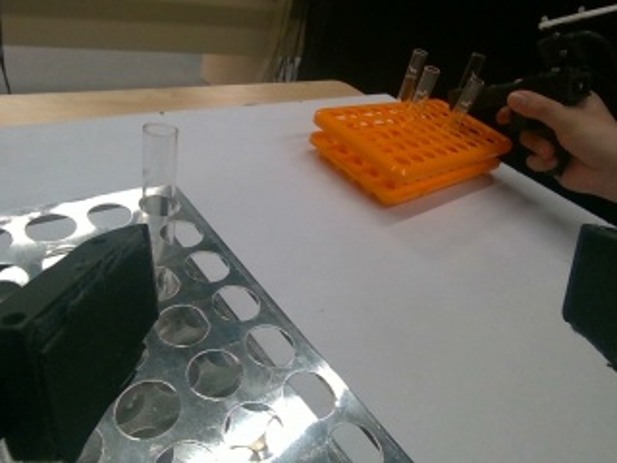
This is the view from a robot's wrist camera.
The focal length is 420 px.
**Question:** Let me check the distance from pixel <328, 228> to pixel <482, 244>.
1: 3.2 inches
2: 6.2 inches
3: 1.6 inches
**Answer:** 2: 6.2 inches

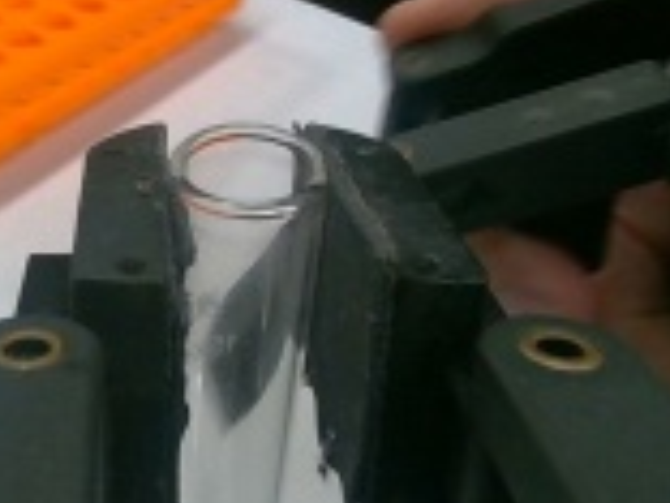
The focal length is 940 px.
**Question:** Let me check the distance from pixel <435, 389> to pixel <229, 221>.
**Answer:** 1.0 inches

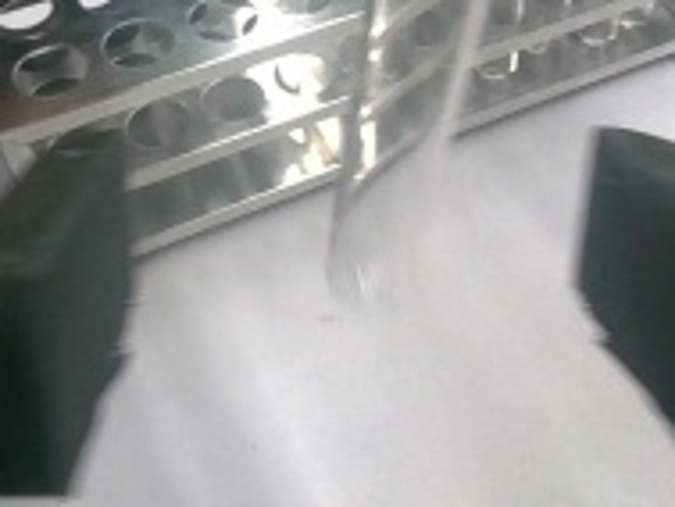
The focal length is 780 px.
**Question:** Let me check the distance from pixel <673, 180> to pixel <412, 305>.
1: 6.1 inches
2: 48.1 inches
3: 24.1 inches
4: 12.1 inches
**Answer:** 1: 6.1 inches

